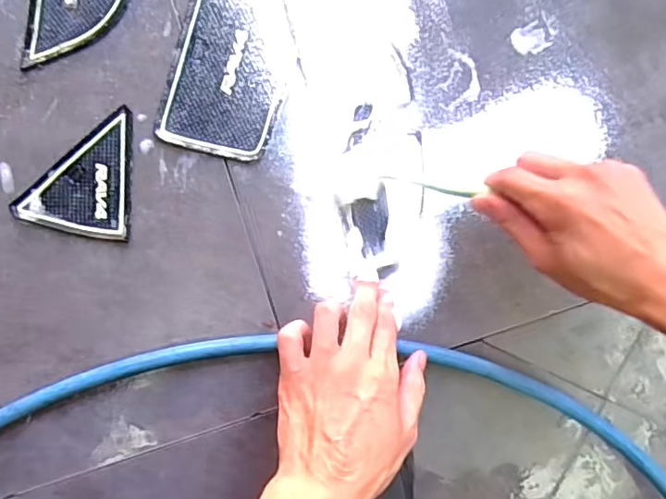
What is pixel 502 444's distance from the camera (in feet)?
1.56

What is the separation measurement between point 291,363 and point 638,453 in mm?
300

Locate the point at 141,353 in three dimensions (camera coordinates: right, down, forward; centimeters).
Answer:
(-14.3, 7.7, 41.0)

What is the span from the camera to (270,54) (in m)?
0.41

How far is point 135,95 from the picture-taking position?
1.332 feet

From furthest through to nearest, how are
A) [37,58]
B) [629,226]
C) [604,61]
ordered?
[604,61] > [37,58] > [629,226]

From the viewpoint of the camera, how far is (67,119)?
40.2 centimetres

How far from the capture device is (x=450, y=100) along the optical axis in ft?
1.43

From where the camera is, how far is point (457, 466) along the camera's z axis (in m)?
0.46

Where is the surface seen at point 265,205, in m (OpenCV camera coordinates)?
(-0.051, -0.033, 0.422)

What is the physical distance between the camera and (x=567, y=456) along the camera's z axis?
0.50 m

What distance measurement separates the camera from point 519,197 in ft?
1.21

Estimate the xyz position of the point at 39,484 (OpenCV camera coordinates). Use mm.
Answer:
(-224, 179, 413)

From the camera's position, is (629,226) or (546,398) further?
(546,398)

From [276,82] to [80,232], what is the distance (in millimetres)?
182

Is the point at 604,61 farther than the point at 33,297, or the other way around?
the point at 604,61

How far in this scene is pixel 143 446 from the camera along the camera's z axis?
42.4cm

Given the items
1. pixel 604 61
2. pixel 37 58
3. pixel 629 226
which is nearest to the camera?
pixel 629 226

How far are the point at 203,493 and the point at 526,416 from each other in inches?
10.68

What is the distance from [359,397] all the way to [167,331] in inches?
6.25

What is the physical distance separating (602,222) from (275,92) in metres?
0.24

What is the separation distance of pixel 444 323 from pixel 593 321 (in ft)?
0.43

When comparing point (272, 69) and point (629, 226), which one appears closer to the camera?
point (629, 226)
